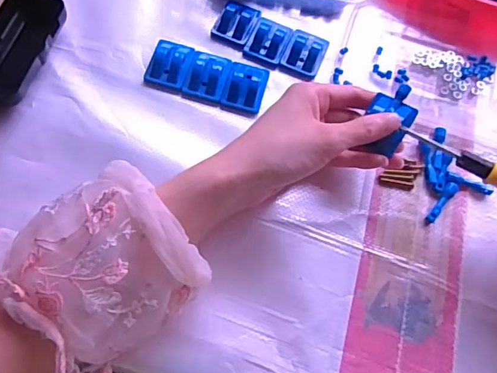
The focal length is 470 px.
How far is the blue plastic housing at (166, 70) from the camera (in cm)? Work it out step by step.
Opposite edges: (177, 43), (160, 90)
Actual size ≈ 4.3 cm
Size in pixels = √((177 − 160)² + (90 − 43)²) = 50 px
Depth = focal length × actual size / size in pixels = 470 × 4.3 / 50 = 40.4 cm
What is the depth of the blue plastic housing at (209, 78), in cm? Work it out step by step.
Opposite edges: (215, 55), (199, 102)
Actual size ≈ 4.2 cm
Size in pixels = √((215 − 199)² + (102 − 55)²) = 50 px
Depth = focal length × actual size / size in pixels = 470 × 4.2 / 50 = 39.5 cm
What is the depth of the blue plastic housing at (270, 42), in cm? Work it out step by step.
Opposite edges: (276, 23), (258, 63)
Actual size ≈ 3.9 cm
Size in pixels = √((276 − 258)² + (63 − 23)²) = 44 px
Depth = focal length × actual size / size in pixels = 470 × 3.9 / 44 = 41.7 cm
